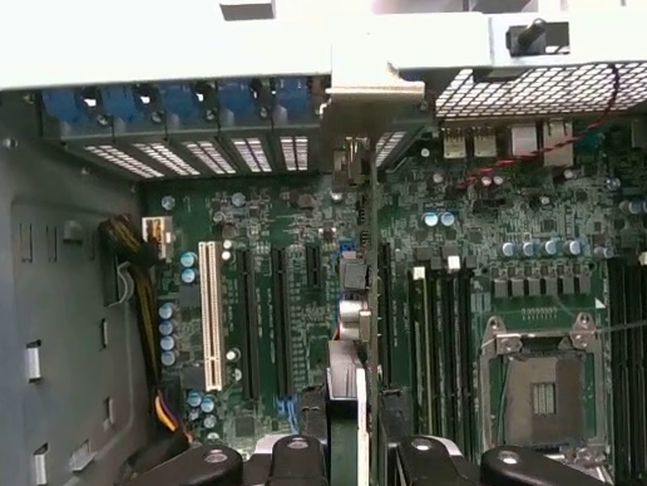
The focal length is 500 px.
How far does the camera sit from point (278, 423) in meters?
0.29

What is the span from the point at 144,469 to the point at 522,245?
238mm

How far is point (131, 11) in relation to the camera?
1.043ft

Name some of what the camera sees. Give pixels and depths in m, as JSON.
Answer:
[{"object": "empty CPU socket", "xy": [544, 386], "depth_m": 0.298}, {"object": "gpu", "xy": [355, 366], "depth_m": 0.145}]

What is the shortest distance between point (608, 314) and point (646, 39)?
0.20m

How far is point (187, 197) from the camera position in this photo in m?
0.30

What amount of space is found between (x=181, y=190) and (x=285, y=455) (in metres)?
0.22

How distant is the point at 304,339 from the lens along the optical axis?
0.29 m

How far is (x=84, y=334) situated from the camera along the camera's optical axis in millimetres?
216

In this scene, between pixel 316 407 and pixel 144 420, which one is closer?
pixel 316 407

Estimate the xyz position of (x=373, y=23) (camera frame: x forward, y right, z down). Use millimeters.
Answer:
(150, 15, -66)

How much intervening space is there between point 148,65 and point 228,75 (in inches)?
0.94

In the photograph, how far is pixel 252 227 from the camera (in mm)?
297

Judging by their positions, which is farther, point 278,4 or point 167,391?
point 278,4

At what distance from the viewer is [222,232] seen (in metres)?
0.30

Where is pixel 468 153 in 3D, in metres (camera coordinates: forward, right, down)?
(0.287, 0.084, -0.051)

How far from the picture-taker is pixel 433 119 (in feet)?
0.62

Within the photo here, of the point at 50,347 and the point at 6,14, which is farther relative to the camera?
the point at 6,14
